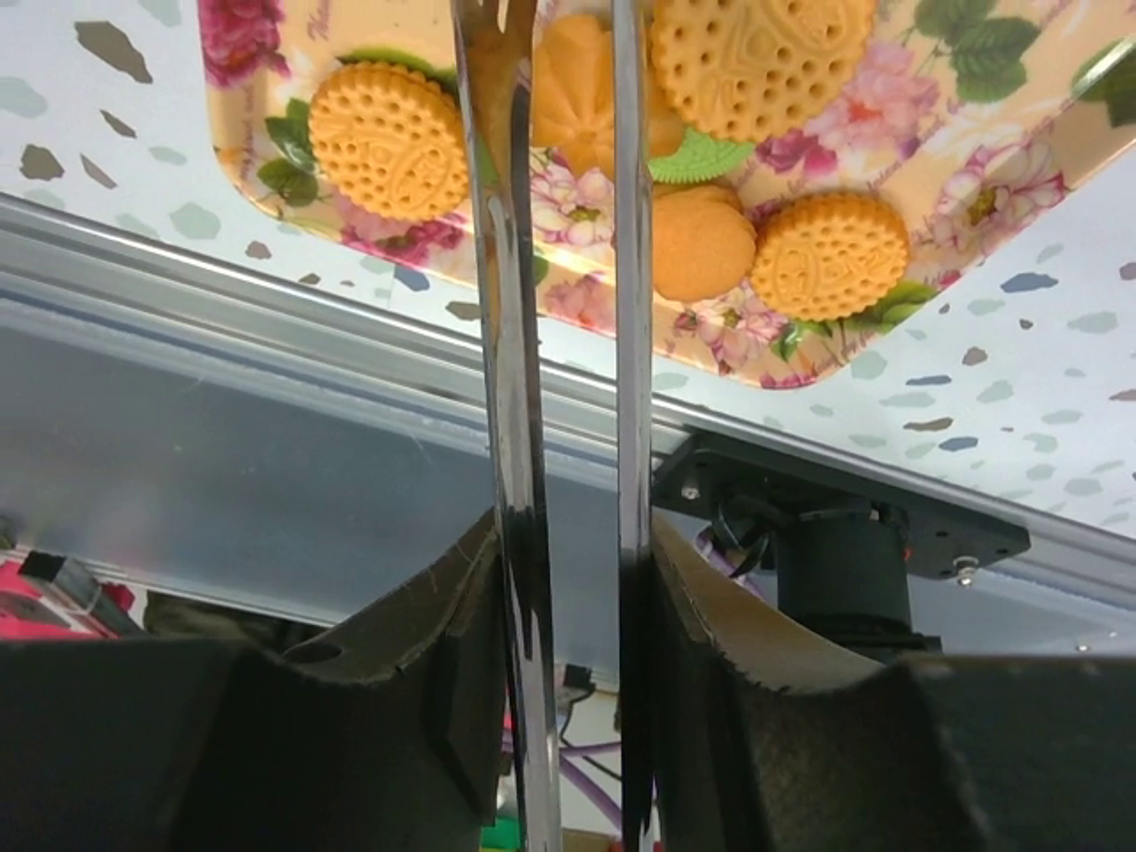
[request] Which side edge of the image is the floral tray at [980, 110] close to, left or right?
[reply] right
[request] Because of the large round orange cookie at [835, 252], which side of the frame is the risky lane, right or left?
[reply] right
